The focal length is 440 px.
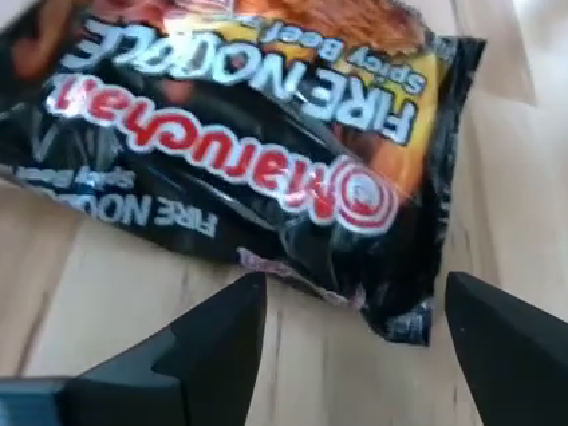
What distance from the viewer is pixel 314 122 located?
0.125 metres

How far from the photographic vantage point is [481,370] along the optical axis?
3.33 inches

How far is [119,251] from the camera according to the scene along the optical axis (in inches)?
5.13

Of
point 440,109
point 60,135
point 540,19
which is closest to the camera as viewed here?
point 60,135

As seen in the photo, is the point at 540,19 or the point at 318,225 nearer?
the point at 318,225

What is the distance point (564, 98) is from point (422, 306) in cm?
16.5

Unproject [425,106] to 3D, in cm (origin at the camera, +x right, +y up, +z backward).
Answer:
(4.7, 3.5, -14.0)

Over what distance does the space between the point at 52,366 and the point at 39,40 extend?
84 millimetres

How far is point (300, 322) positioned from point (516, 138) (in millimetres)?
134

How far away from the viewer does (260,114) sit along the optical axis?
0.123 m

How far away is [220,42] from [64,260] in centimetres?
7.6

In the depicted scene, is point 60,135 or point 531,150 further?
point 531,150

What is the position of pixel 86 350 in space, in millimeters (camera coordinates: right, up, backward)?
(-51, -36, -116)

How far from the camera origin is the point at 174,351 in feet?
0.216

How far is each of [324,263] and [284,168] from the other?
0.028m

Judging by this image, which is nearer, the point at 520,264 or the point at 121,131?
the point at 121,131

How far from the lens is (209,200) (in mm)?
115

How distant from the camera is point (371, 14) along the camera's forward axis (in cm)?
14.8

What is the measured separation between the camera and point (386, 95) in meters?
0.137

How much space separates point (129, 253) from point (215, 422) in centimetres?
7.2

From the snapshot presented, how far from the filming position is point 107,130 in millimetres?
115

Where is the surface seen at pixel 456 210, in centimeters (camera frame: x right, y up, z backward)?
(6.6, 0.1, -16.2)

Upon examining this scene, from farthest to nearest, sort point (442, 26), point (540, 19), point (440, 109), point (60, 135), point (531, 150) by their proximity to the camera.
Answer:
point (540, 19) > point (442, 26) > point (531, 150) > point (440, 109) > point (60, 135)
